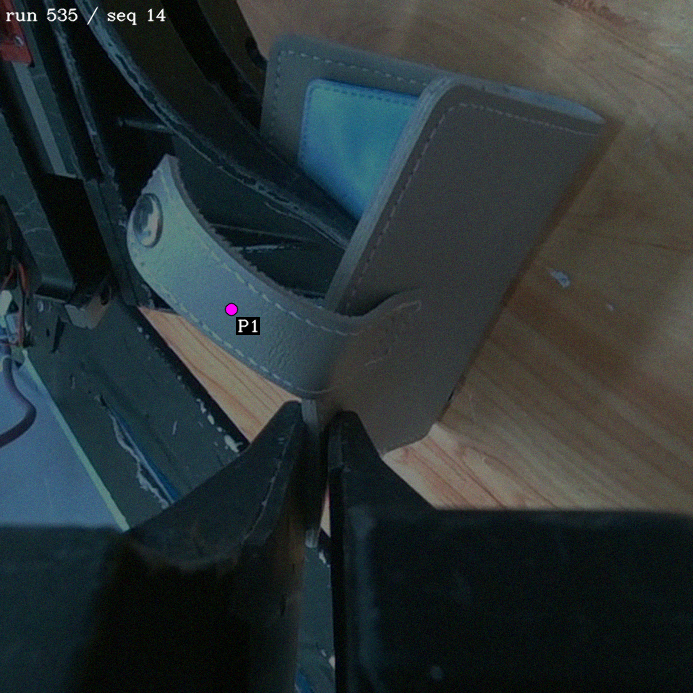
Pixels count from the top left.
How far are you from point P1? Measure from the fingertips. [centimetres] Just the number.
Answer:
4.4
